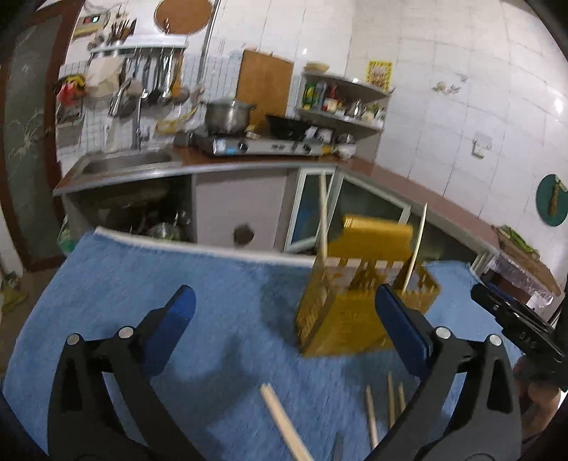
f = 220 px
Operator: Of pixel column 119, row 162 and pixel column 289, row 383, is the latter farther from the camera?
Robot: No
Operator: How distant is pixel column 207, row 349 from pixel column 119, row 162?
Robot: About 37.4 inches
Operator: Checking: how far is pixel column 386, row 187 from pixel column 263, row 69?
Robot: About 44.7 inches
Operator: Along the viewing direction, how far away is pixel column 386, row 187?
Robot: About 43.3 inches
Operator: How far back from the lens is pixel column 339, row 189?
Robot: About 54.2 inches
